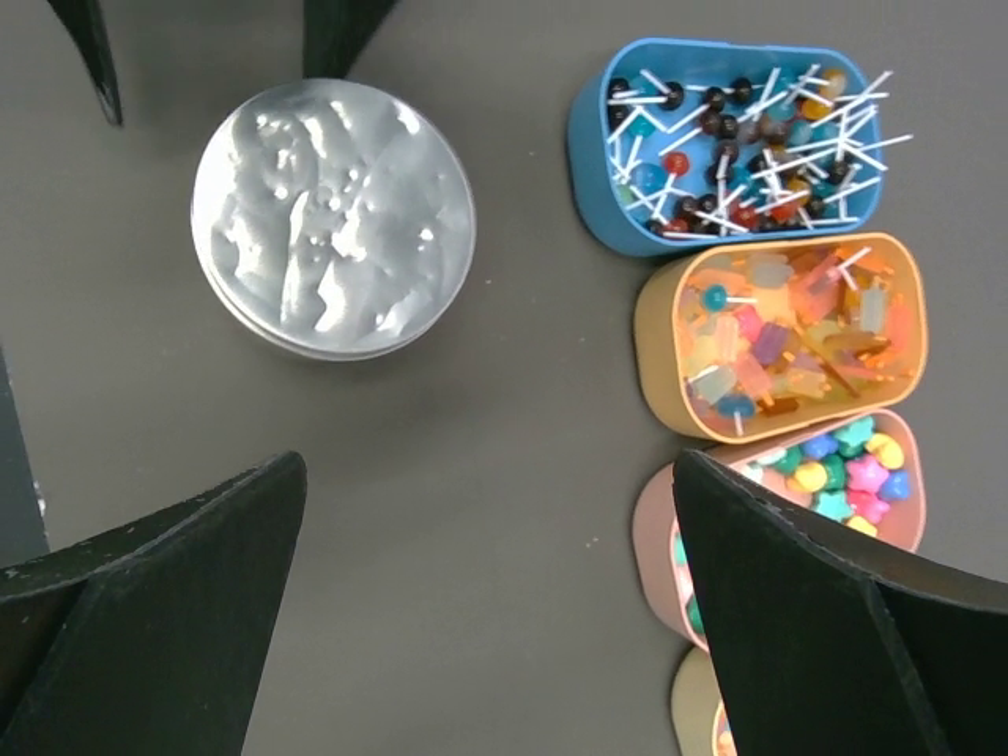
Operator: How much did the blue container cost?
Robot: I can't tell the blue container's price from the photo.
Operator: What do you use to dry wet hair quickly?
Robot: A hair dryer
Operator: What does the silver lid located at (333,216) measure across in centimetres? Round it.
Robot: 8cm
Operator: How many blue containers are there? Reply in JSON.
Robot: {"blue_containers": 1}
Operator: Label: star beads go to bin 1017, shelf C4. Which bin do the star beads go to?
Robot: The star beads go to bin 1017.
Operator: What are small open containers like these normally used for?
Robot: They are normally used to hold and sort small items.
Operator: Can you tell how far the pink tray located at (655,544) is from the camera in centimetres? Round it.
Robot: 32cm
